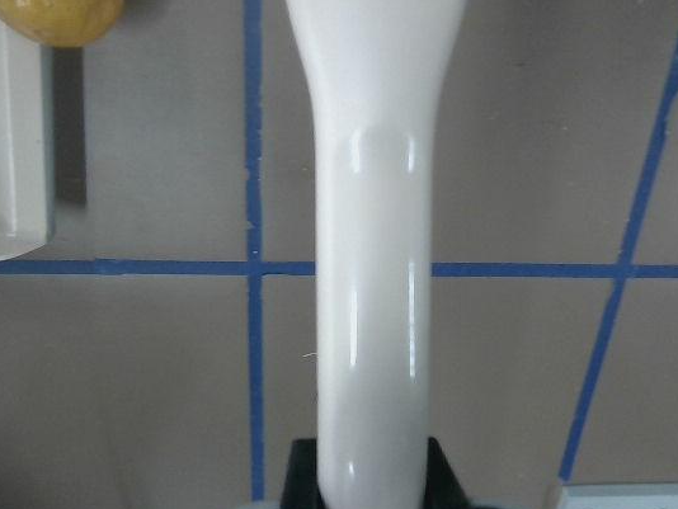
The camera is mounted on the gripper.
Of the point at column 6, row 69 and the point at column 43, row 364, the lower depth value goes to the point at column 6, row 69.
The distance from the camera to the point at column 258, row 452 is 44.3 centimetres.
The image puts the point at column 536, row 154 at a depth of 36.3 centimetres.
As far as I can tell, the point at column 476, row 81 is 34.3 centimetres from the camera.
The point at column 226, row 245 is at a depth of 37.4 centimetres.
The range from the camera to the point at column 452, row 119 is 35.1 centimetres.
